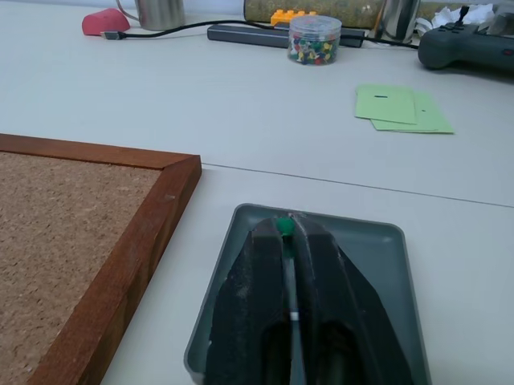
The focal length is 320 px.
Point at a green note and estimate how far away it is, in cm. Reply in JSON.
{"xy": [389, 103], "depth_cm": 29.8}
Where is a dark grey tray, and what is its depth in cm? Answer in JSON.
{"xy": [373, 245], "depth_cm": 16.5}
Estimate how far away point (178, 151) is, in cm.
23.4
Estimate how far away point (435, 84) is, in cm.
33.7
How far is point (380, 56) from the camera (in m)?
0.401
